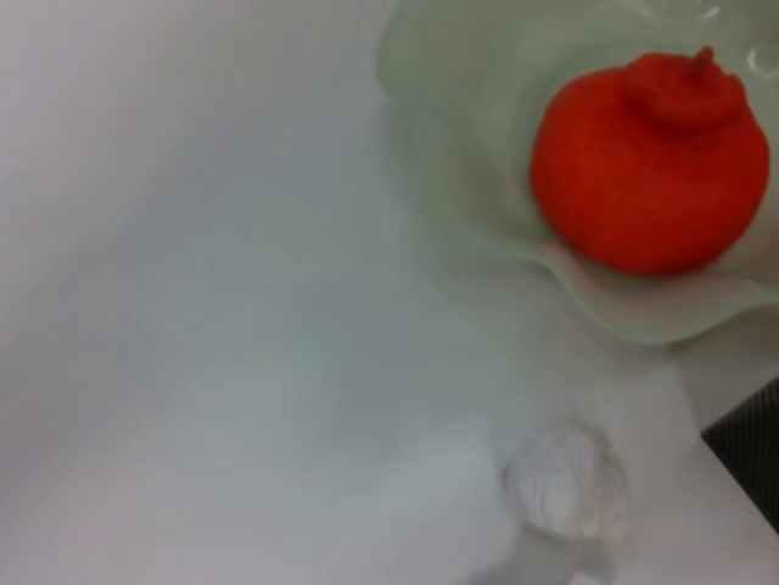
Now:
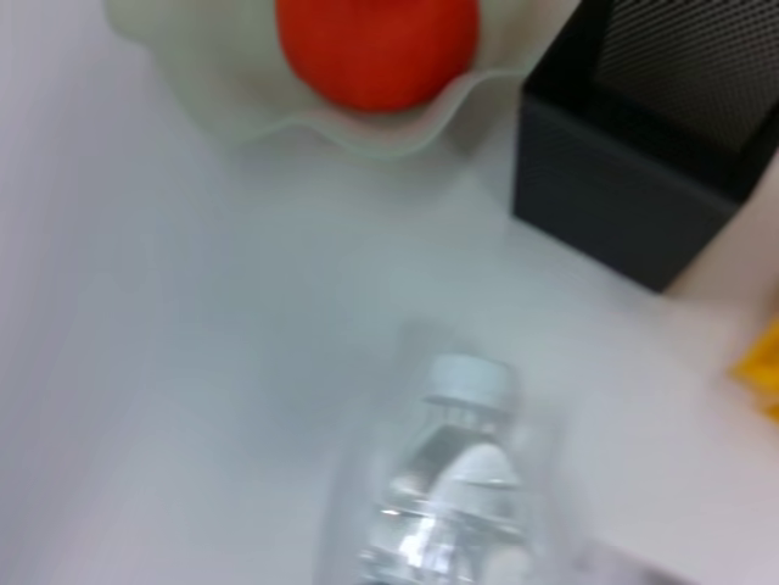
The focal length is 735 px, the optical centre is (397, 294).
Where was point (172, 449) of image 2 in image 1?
[241, 513]
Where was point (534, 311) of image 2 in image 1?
[683, 541]
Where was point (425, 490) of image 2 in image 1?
out of view
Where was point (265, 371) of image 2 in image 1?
[370, 473]
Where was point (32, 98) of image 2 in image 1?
[245, 88]
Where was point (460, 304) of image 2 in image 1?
[605, 496]
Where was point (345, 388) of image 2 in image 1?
[447, 531]
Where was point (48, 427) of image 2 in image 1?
[124, 431]
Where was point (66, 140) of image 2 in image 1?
[262, 145]
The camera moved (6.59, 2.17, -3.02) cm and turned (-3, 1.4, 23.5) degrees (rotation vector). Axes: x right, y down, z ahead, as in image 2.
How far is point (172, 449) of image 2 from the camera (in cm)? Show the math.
Match in image 1: (241, 513)
Lens distortion: small
With the camera's turn undone = (241, 513) rotated by (3, -1.4, -23.5) degrees = (317, 520)
Disparity in x = 317 − 172 = 145 px
Pixels from centre = 317 − 397 = -80 px
Depth = (focal length × move right − pixels from centre × move ahead) ÷ disparity = (735 × 6.59 − (-80) × (-3.02)) ÷ 145 = (4843.65 − 241.6) ÷ 145 = 4602.05 ÷ 145 = 31.7 cm
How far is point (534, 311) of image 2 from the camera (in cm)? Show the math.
Match in image 1: (683, 541)
Lens distortion: small
With the camera's turn undone = (683, 541) rotated by (3, -1.4, -23.5) degrees = (725, 371)
Disparity in x = 725 − 534 = 191 px
Pixels from centre = 725 − 397 = 328 px
Depth = (focal length × move right − pixels from centre × move ahead) ÷ disparity = (735 × 6.59 − 328 × (-3.02)) ÷ 191 = (4843.65 − (-990.56)) ÷ 191 = 5834.21 ÷ 191 = 30.5 cm
